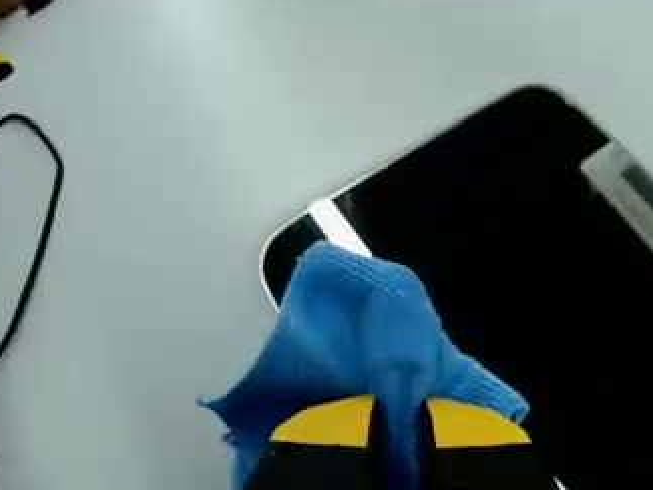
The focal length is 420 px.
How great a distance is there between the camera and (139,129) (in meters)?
0.216

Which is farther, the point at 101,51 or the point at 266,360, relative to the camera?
the point at 101,51

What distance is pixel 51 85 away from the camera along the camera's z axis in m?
0.263

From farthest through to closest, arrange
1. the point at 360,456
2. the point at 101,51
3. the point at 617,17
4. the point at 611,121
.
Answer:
the point at 101,51 > the point at 617,17 > the point at 611,121 > the point at 360,456

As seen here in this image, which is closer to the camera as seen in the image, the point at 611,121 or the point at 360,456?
the point at 360,456

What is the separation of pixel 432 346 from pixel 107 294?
0.470 feet

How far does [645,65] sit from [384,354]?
0.736 feet

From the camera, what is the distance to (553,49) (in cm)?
19.2

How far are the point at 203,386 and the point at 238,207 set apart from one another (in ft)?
0.251

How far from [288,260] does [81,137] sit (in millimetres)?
167

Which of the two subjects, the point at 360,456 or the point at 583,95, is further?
the point at 583,95

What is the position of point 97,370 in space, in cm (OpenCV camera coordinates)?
(-10.1, 5.6, 16.0)

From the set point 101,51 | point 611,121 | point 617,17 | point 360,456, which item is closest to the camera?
point 360,456

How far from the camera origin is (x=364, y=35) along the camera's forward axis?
8.56 inches

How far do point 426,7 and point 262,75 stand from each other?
0.355 feet

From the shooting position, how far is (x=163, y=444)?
14.3cm

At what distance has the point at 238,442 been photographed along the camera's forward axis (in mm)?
123

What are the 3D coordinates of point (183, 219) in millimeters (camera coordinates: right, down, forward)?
(-65, -10, 184)

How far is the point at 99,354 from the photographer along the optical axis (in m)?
0.163

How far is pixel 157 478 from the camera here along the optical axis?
0.137 metres

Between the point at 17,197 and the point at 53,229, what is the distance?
0.053 metres

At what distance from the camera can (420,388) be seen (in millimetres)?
108

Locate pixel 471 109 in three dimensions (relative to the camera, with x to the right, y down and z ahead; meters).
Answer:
(0.065, -0.061, 0.177)
